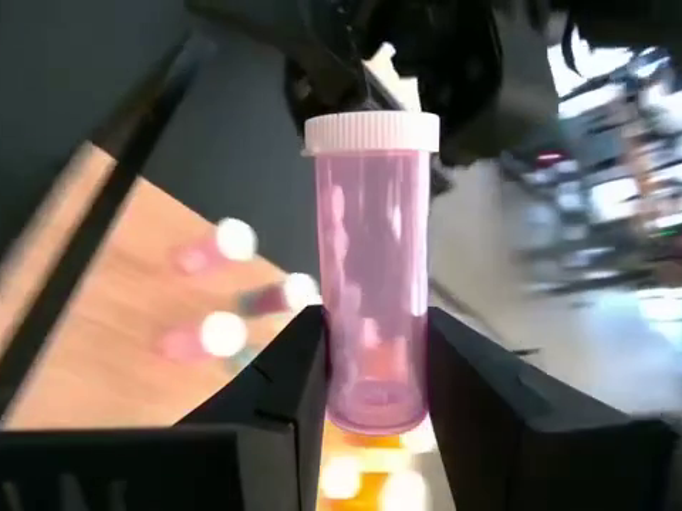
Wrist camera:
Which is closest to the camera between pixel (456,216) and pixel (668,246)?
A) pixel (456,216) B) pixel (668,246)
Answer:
A
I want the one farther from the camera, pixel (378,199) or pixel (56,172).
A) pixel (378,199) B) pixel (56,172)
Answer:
B
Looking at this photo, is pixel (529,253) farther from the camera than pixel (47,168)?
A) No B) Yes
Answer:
B
